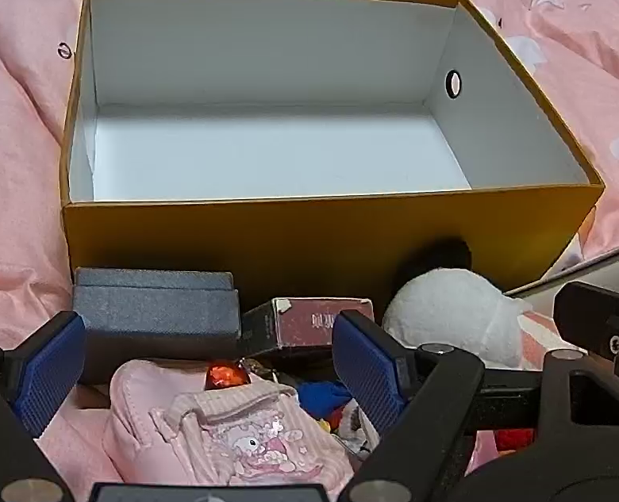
- What's the 3D distance the pink pouch near x=229, y=431 to the dark red carton near x=309, y=322? (Unit: m) Format: JSON
- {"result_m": 0.065}
- What's the 3D distance the white plush toy near x=453, y=313 to the grey block near x=155, y=309? (Unit: m) Format: JSON
- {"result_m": 0.132}
- What's the 3D distance the yellow cardboard box near x=309, y=238 to point x=48, y=82? (Unit: m) Format: JSON
- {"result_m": 0.246}
- What's the 3D distance point x=225, y=119 to point x=513, y=158? (Unit: m) Format: JSON
- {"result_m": 0.206}
- What's the 3D distance point x=458, y=139 to point x=24, y=320? (Unit: m) Format: JSON
- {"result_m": 0.326}
- What's the 3D distance point x=501, y=174 to point x=37, y=166? (Unit: m) Format: JSON
- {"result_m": 0.304}
